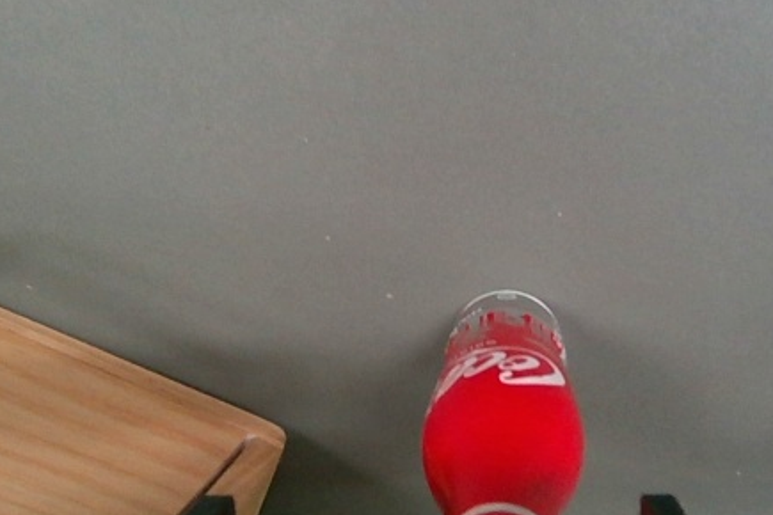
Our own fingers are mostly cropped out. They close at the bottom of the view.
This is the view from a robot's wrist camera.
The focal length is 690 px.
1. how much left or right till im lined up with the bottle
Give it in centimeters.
1.7 cm to the right.
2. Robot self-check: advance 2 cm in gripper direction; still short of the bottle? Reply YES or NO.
YES.
